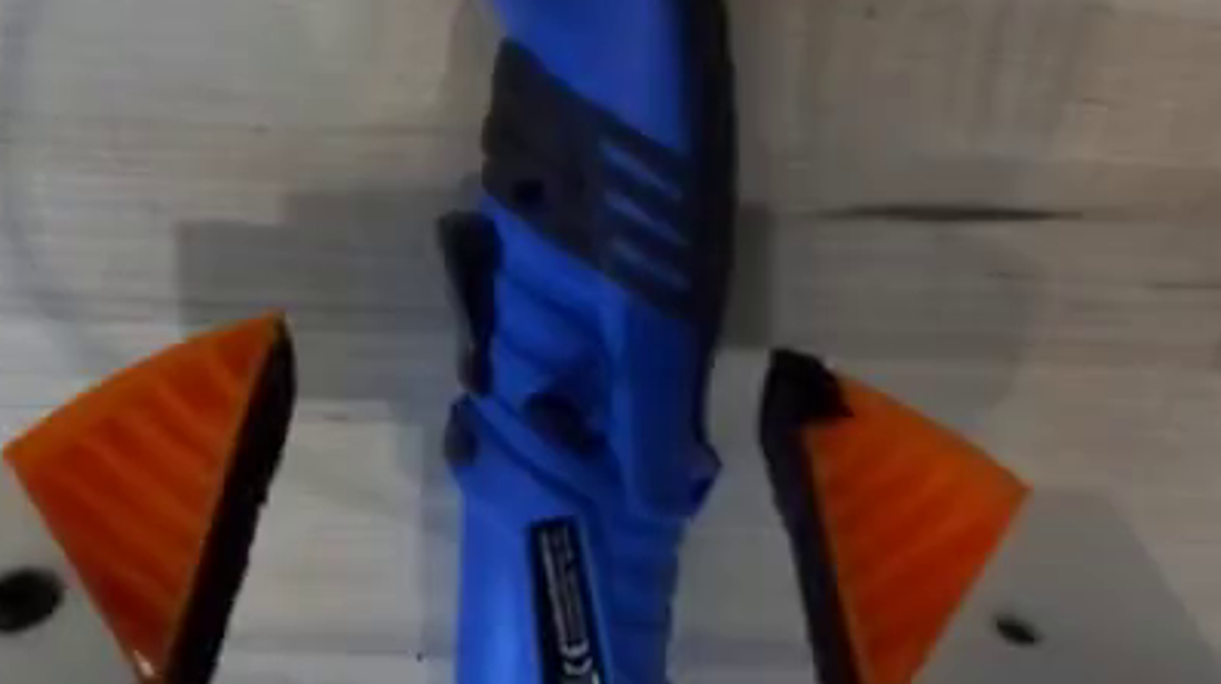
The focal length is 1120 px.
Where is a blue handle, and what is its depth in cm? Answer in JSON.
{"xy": [581, 421], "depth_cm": 20.8}
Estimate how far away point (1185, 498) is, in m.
0.266
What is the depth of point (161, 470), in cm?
17.1
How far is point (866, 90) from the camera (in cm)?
22.5
